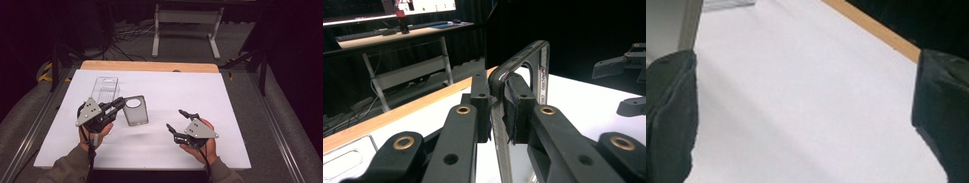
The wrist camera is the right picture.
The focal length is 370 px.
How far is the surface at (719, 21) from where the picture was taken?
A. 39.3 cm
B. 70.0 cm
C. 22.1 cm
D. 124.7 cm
A. 39.3 cm
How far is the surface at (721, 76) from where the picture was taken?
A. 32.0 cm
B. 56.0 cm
A. 32.0 cm
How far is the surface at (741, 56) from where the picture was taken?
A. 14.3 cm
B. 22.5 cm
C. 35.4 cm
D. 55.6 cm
C. 35.4 cm
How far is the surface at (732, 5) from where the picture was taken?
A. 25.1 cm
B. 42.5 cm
B. 42.5 cm
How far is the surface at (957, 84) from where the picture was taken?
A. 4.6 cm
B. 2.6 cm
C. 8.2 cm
C. 8.2 cm
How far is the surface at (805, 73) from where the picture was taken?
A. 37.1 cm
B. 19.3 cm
A. 37.1 cm
